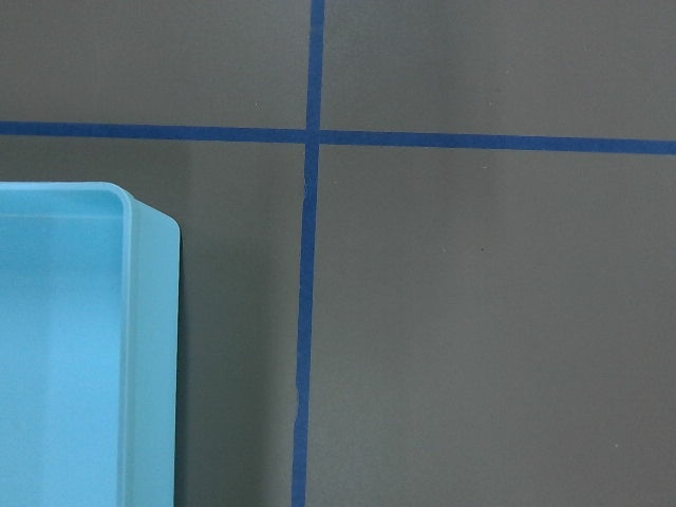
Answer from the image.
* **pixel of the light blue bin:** x=147, y=370
